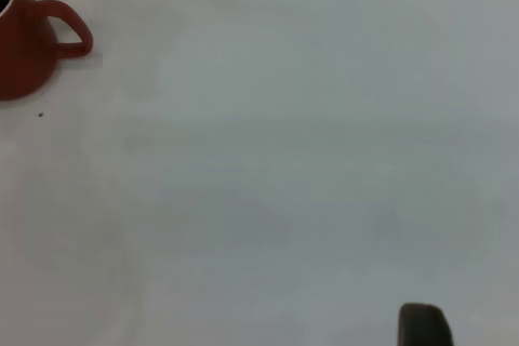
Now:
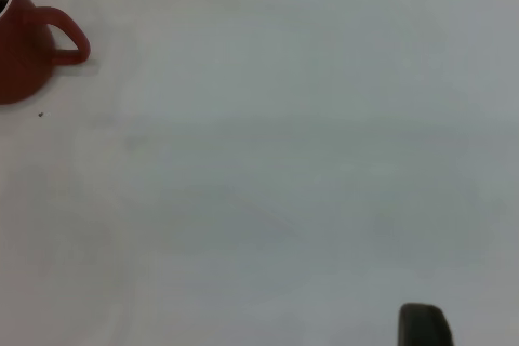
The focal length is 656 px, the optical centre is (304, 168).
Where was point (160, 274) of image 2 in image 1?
[162, 271]
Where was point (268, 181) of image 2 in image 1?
[270, 179]
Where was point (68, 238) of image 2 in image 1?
[70, 234]
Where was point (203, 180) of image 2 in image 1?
[206, 177]
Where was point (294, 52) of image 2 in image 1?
[298, 49]
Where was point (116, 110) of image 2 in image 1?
[118, 107]
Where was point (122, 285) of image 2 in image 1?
[124, 283]
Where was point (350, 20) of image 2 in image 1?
[354, 17]
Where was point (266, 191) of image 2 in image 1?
[268, 190]
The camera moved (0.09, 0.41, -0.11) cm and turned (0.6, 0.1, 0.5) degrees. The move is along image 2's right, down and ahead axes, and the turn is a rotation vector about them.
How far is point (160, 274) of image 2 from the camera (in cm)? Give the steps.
Match in image 1: (162, 271)
Lens distortion: small
With the camera's turn undone = (162, 271) rotated by (-0.6, -0.1, -0.5) degrees = (161, 279)
Disparity in y = 279 - 274 = 5 px, too small to triangulate
Estimated depth ~ 49.6 cm
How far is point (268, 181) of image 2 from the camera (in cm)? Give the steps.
Match in image 1: (270, 179)
Lens distortion: small
With the camera's turn undone = (270, 179) rotated by (-0.6, -0.1, -0.5) degrees = (269, 186)
Disparity in y = 186 - 181 = 5 px, too small to triangulate
Estimated depth ~ 53.6 cm
